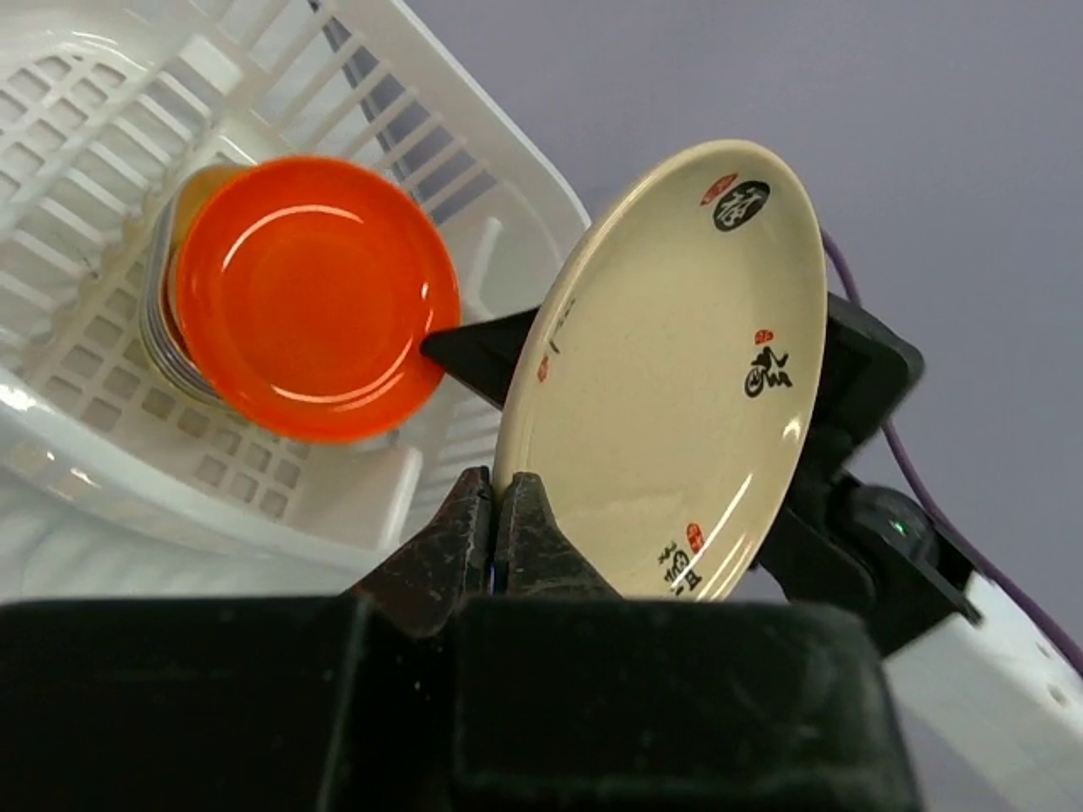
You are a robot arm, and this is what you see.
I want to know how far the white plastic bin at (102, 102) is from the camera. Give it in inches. 15.7 inches.
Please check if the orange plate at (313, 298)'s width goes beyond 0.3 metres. No.
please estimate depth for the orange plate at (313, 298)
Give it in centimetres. 37.2 centimetres.
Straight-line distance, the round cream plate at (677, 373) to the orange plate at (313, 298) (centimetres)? 24.3 centimetres.
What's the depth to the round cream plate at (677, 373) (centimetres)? 20.3 centimetres.
